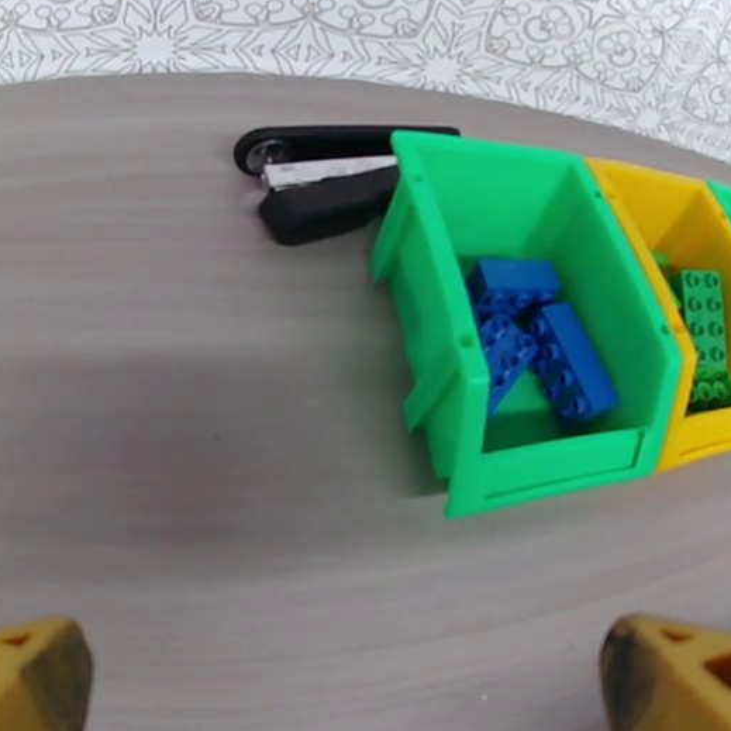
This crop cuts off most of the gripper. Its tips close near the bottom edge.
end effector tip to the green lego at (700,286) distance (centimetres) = 35.0
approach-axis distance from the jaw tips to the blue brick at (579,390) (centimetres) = 18.9
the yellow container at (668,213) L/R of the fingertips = right
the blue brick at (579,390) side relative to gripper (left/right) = right
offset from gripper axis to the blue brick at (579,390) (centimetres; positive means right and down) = (12.4, 5.2)
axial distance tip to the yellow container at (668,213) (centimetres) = 30.4
